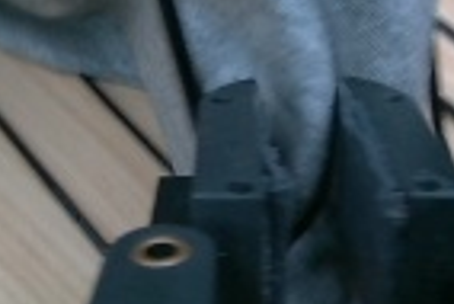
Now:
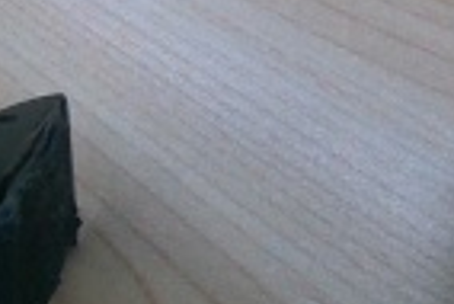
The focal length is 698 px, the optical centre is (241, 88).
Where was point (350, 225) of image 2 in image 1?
out of view
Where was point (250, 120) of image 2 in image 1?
out of view
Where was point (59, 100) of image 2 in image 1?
on the gripper
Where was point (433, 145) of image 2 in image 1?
out of view
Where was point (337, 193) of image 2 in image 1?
out of view
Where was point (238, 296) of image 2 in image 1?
out of view
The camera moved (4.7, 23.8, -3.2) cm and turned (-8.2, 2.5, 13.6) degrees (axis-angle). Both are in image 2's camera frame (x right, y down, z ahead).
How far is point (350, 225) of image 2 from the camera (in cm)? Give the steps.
In image 1: out of view, so can't triangulate
Depth by eye ≈ 10.7 cm
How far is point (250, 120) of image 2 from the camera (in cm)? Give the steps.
In image 1: out of view, so can't triangulate
Depth by eye ≈ 11.6 cm
